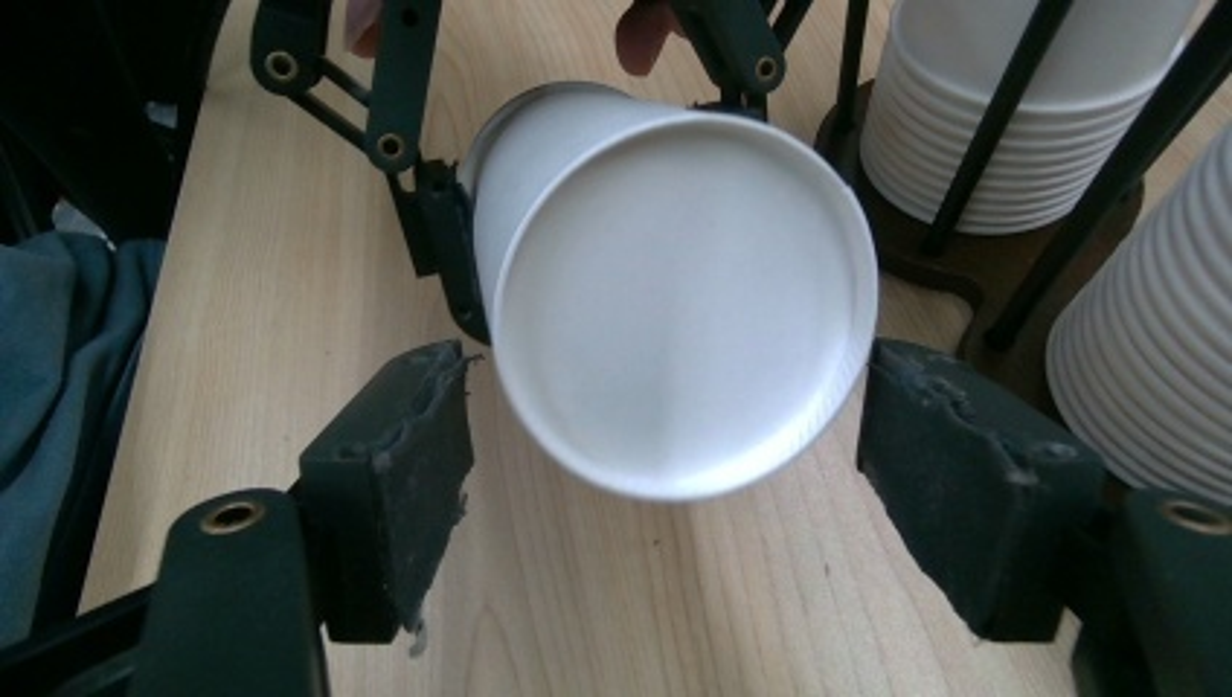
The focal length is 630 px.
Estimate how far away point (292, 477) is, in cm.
20.5
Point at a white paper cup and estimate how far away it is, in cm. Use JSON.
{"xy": [678, 262], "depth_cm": 9.1}
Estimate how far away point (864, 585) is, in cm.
16.7
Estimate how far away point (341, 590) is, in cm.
6.9
